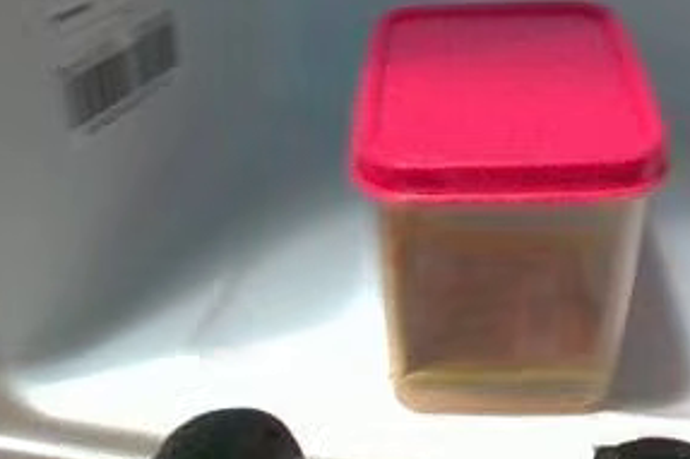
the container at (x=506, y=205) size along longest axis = 0.097 meters.
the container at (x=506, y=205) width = 0.050 meters.
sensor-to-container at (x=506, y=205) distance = 0.177 meters.
